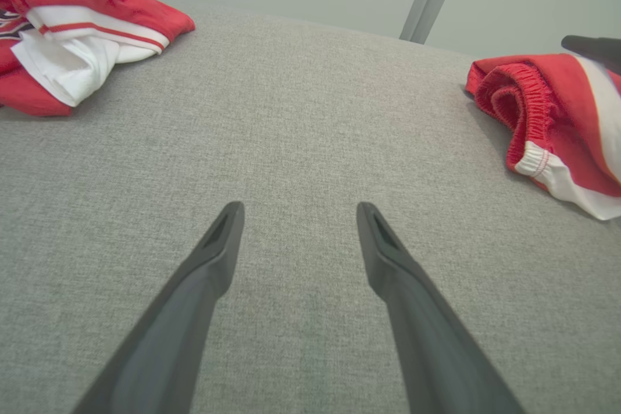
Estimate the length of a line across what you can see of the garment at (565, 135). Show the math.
Physical span ≈ 10.3 cm
Opposite edges: (540, 187), (601, 66)
Span in the image = sqrt((601 - 540)^2 + (187 - 66)^2) = 136 px
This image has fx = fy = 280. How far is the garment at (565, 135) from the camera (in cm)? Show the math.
Depth = focal length * physical span / span in the image = 280 * 10.3 / 136 = 21.2 cm
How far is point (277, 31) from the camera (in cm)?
33.6
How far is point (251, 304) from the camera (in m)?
0.136
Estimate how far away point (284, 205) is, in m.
0.169
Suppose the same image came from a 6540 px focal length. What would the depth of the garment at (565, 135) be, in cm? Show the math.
Depth = focal length * physical span / span in the image = 6540 * 10.3 / 136 = 495.3 cm
